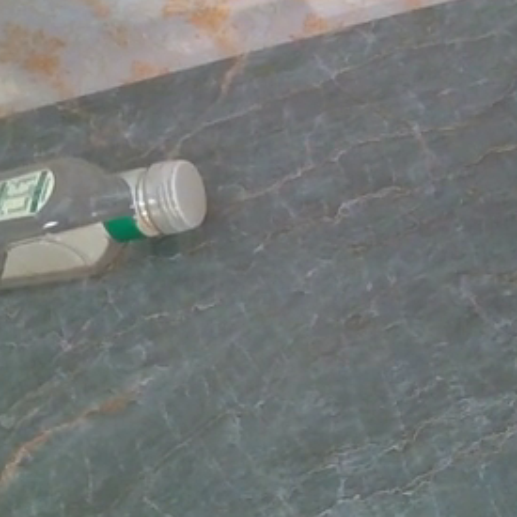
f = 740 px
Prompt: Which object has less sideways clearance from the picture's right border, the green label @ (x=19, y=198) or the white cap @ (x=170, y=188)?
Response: The white cap

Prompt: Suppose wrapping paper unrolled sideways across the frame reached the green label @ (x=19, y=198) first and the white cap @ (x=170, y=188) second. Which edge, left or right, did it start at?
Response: Left

